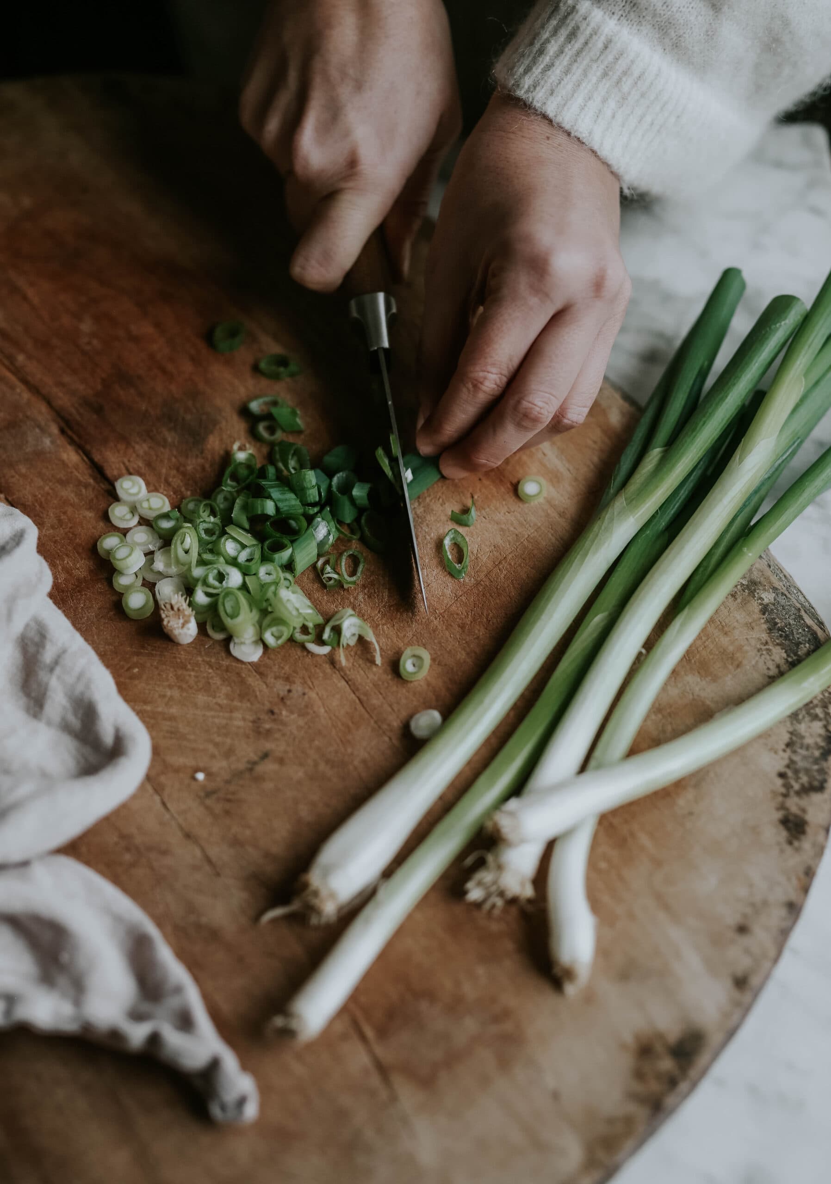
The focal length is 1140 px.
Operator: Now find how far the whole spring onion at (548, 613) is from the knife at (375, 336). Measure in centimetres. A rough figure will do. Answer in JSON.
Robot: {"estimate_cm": 12}
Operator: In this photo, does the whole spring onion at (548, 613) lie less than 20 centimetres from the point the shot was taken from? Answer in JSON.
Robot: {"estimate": false}
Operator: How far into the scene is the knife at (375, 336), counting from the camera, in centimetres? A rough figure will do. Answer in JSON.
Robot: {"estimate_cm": 42}
